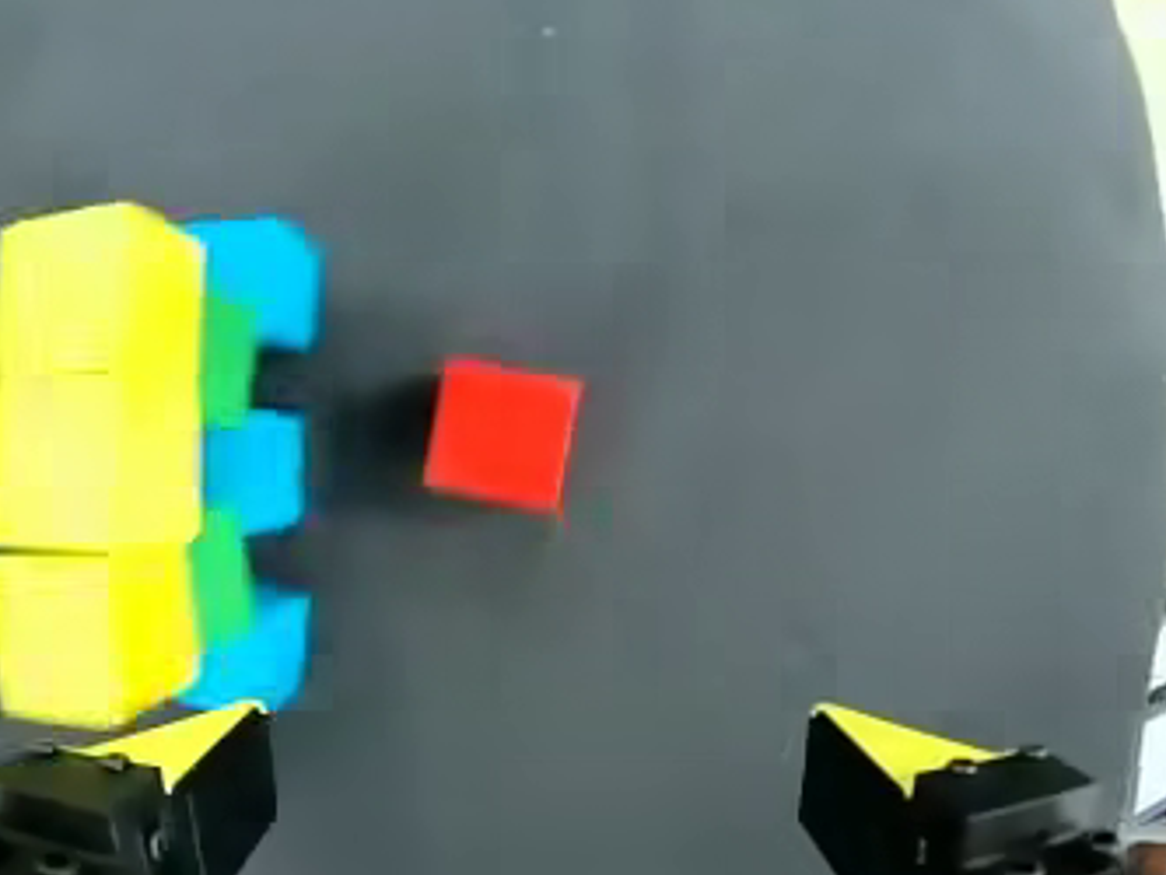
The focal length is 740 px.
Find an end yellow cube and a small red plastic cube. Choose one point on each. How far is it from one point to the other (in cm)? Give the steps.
End yellow cube: at (99, 288), depth: about 10.8 cm
Small red plastic cube: at (505, 421), depth: about 16.5 cm
Gap in the image plane: about 7.1 cm
Depth gap = 16.5 - 10.8 = 5.7 cm
Straight-line distance = sqrt(gap in the image plane^2 + depth gap^2) = sqrt(7.1^2 + 5.7^2) = 9.1 cm
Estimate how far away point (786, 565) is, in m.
0.19
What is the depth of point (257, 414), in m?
0.17
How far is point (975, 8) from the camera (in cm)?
19.1
